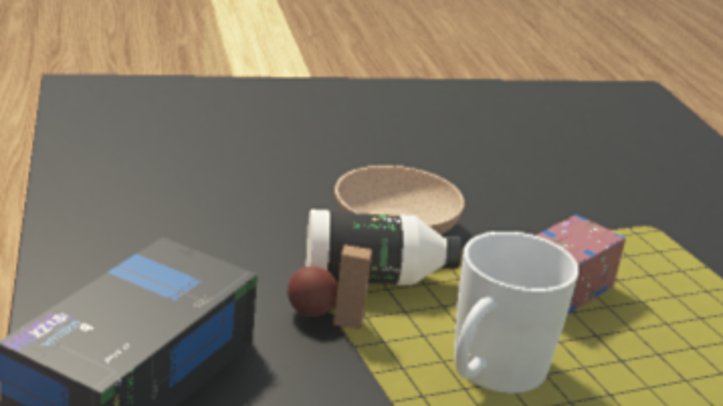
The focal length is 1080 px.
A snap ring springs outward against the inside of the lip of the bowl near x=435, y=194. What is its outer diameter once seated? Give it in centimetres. 12.2cm.
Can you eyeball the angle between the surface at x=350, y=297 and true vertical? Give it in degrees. 0 degrees.
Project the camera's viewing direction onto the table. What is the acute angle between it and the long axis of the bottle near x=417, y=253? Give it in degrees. 83 degrees.
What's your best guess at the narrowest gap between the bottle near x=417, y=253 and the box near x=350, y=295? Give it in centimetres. 3.3cm.
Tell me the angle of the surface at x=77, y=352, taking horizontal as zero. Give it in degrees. 0 degrees.
